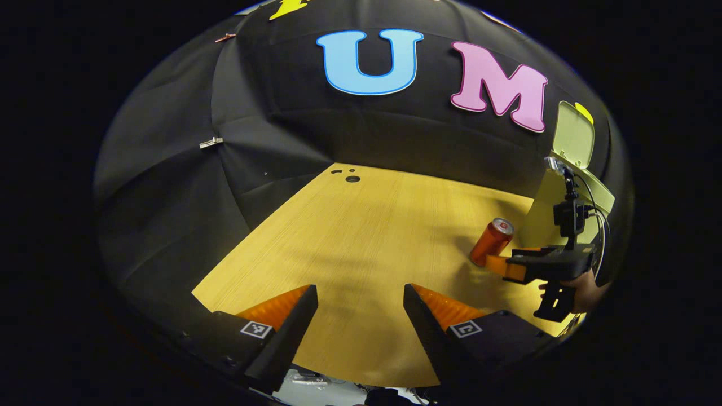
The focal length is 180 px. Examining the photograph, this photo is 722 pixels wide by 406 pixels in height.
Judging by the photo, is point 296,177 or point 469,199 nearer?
point 469,199

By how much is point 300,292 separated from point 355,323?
16.5cm

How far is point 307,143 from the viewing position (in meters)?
0.658

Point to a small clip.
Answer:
(211, 142)

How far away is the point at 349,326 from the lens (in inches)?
8.98

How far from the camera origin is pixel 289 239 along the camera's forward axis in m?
0.393

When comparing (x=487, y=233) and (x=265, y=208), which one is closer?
(x=487, y=233)

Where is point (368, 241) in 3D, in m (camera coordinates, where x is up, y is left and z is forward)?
(-0.081, -0.017, 0.399)

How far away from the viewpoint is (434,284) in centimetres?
29.6

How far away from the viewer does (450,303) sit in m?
0.105

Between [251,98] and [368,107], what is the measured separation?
1.527 feet

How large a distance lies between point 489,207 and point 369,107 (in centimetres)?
55.0

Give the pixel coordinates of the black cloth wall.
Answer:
(169, 186)

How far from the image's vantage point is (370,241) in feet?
1.309

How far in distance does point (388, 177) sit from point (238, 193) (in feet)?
2.055

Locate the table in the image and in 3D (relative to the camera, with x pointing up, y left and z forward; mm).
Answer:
(361, 237), at (-73, -2, 409)

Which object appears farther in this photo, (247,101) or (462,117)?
(247,101)

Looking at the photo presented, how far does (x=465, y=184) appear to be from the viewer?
2.100 feet

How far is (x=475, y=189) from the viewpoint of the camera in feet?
1.989

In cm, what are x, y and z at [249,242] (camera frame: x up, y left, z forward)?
(-9.0, 27.0, 37.2)
